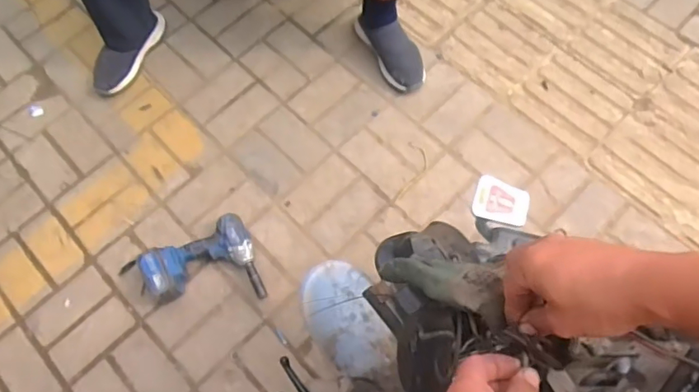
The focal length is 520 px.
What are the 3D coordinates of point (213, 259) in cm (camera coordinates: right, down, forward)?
(-30.2, 14.1, 116.5)

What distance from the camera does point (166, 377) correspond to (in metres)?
1.10

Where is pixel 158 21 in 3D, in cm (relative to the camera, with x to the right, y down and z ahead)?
(-51.6, -47.1, 141.3)

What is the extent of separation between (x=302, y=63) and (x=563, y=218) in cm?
75.5

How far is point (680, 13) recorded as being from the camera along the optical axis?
1.37 meters

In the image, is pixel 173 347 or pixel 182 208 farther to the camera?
pixel 182 208

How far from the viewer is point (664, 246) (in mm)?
1149

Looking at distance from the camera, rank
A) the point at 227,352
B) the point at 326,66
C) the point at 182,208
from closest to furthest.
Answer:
1. the point at 227,352
2. the point at 182,208
3. the point at 326,66

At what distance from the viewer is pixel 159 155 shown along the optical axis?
4.245ft

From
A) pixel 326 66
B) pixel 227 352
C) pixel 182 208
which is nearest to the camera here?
pixel 227 352

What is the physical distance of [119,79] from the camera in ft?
4.44

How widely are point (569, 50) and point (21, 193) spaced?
1425mm

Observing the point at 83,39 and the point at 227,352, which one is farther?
the point at 83,39

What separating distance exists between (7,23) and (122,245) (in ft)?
2.56

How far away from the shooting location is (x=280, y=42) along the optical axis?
1415 mm

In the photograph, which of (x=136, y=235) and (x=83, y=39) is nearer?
(x=136, y=235)

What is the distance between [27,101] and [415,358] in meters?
1.32

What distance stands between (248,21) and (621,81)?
3.244ft

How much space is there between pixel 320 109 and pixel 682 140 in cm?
87.7

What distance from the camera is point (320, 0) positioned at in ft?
4.84

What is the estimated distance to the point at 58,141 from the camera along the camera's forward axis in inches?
52.00

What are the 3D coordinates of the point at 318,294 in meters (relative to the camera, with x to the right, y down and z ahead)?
(-0.044, 0.141, 0.748)

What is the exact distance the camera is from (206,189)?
125.3cm
